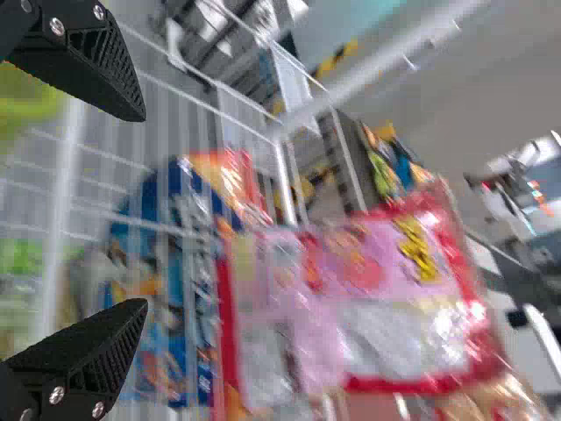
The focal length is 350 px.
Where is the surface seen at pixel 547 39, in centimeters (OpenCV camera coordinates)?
(96.7, -62.5, 126.1)

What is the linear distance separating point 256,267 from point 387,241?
0.346 feet

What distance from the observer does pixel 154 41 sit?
6.141 feet

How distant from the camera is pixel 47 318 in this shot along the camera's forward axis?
0.198 meters

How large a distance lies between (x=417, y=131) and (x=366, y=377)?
1.553 m

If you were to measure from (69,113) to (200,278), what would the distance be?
189 mm

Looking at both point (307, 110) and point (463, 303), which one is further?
point (307, 110)

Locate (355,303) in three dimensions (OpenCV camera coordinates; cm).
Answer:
(5.2, 7.0, 25.4)

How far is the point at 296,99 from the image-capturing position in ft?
5.761

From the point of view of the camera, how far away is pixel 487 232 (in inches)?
247.85

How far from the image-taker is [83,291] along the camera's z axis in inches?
15.53

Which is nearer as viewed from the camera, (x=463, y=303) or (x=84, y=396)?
(x=84, y=396)

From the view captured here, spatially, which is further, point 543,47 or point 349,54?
point 349,54

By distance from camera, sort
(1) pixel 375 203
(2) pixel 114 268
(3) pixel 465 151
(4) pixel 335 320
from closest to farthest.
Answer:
(4) pixel 335 320 → (2) pixel 114 268 → (1) pixel 375 203 → (3) pixel 465 151

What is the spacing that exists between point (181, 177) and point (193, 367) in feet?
0.653

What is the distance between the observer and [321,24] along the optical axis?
2.086 metres

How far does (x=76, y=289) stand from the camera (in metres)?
0.399

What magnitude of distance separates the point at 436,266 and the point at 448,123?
1.530m

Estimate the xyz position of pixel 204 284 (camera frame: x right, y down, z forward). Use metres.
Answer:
(-0.081, 0.078, 0.352)

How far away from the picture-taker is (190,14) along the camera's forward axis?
2.198 metres

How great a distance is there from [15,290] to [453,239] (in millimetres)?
693

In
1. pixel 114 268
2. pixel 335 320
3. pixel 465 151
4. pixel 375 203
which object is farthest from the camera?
pixel 465 151

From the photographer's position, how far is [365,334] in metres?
0.251
